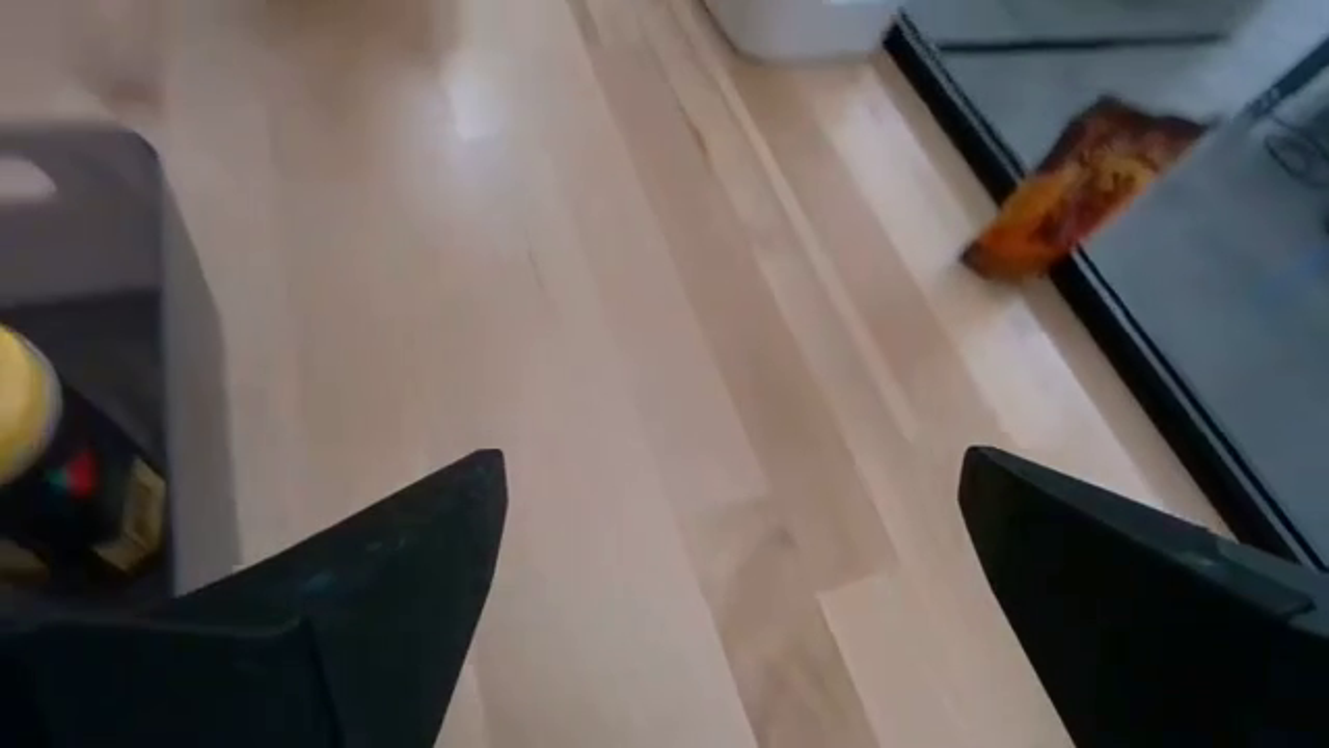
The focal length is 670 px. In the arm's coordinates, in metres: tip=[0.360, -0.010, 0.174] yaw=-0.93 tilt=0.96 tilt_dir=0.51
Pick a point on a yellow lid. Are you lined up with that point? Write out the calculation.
Yellow lid: pixel (30, 391)
Going straight down, the gripper lands at: (605, 675)
Offset right in the image ≈ -0.153 m
Offset up in the image ≈ 0.038 m
Image right, in the arm's axes = (cos(yaw), sin(yaw)) = (cos(-0.93), sin(-0.93)) = (0.598, -0.802)
Image up, in the arm's axes = (-sin(yaw), cos(yaw)) = (0.802, 0.598)
Move = offset right · image right + offset up · image up = -0.153 · (0.598, -0.802) + 0.038 · (0.802, 0.598) = (-0.061, 0.145) m
Target = tip + move = (0.360, -0.010) + (-0.061, 0.145) = (0.299, 0.135) m
Length of the move = √((-0.061)² + 0.145²) = 0.157 m
Lined up (within 0.02 m)? 0.157 ≥ 0.02, so no
